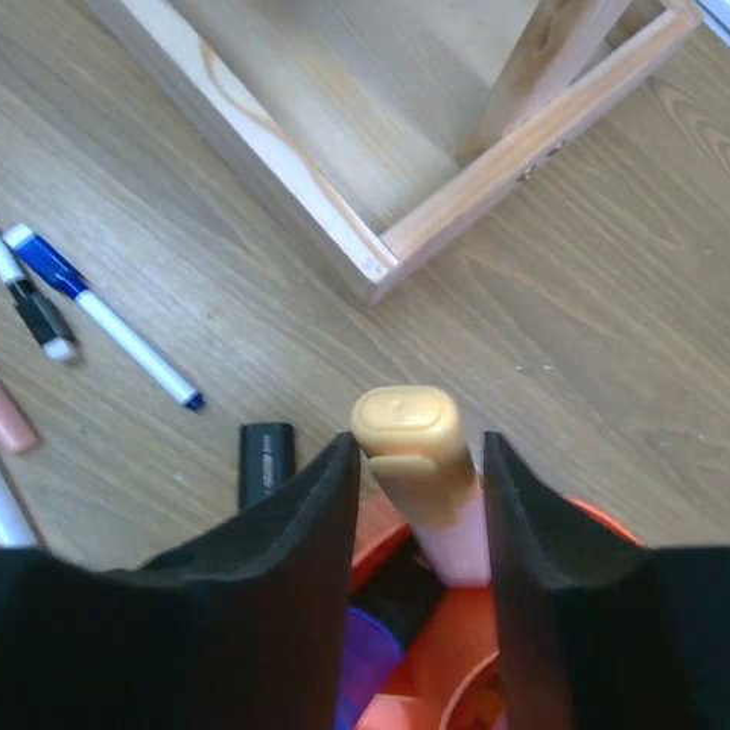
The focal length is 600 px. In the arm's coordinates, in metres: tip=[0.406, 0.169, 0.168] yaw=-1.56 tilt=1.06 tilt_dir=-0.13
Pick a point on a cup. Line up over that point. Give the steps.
Cup: pixel (469, 639)
Spot straight below the gripper: (420, 447)
Gap right in the image ~ 0.021 m
Gap up in the image ~ -0.056 m
Image right, in the arm's axes = (cos(yaw), sin(yaw)) = (cos(-1.56), sin(-1.56)) = (0.011, -1.000)
Image up, in the arm's axes = (-sin(yaw), cos(yaw)) = (1.000, 0.011)
Move = gap right * image right + gap up * image up = 0.021 * (0.011, -1.000) + (-0.056) * (1.000, 0.011) = (-0.056, -0.022) m
New position = tip + move = (0.406, 0.169) + (-0.056, -0.022) = (0.350, 0.147) m
Distance to move = sqrt((-0.056)**2 + (-0.022)**2) = 0.060 m
Lined up before the move (within 0.02 m)? 0.060 >= 0.02, so no
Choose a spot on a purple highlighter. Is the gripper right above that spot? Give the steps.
Purple highlighter: pixel (358, 669)
Spot straight below the gripper: (420, 447)
Gap right in the image ~ -0.012 m
Gap up in the image ~ -0.065 m
Image right, in the arm's axes = (cos(yaw), sin(yaw)) = (cos(-1.56), sin(-1.56)) = (0.011, -1.000)
Image up, in the arm's axes = (-sin(yaw), cos(yaw)) = (1.000, 0.011)
Move = gap right * image right + gap up * image up = -0.012 * (0.011, -1.000) + (-0.065) * (1.000, 0.011) = (-0.065, 0.011) m
New position = tip + move = (0.406, 0.169) + (-0.065, 0.011) = (0.341, 0.180) m
Distance to move = sqrt((-0.065)**2 + 0.011**2) = 0.066 m
Lined up (within 0.02 m)? 0.066 >= 0.02, so no
